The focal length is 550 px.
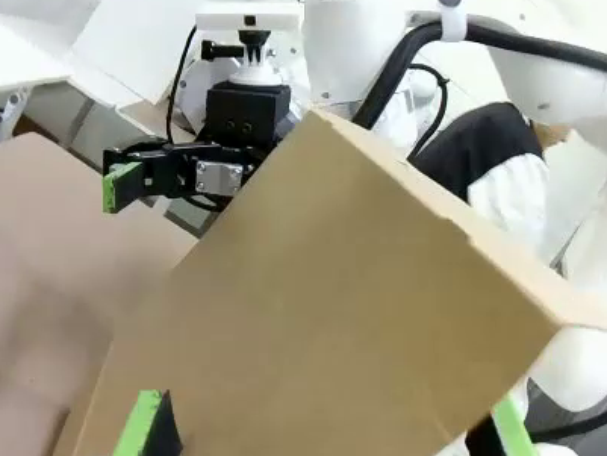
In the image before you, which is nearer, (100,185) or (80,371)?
(80,371)

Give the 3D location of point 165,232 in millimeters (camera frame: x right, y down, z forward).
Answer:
(-188, 6, 735)

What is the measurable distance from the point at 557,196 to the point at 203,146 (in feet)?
12.251

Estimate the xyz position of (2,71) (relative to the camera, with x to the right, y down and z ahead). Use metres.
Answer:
(-0.535, -0.279, 0.850)

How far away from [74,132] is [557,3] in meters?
2.821

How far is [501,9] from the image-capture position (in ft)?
10.032

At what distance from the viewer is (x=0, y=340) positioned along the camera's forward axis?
35.3 cm

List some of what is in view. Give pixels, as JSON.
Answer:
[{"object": "lid", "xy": [329, 341]}]

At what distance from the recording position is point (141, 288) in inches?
22.19

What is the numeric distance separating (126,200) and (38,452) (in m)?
0.168

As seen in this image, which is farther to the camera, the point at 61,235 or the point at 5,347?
the point at 61,235

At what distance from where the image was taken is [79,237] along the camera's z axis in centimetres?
56.2

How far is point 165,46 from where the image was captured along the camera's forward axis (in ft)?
6.447

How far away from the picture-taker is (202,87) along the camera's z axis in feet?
1.347

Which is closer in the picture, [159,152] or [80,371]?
[159,152]

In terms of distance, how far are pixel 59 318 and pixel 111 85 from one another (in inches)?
63.33

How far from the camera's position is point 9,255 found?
447 mm

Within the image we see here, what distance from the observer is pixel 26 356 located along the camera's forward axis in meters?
0.358
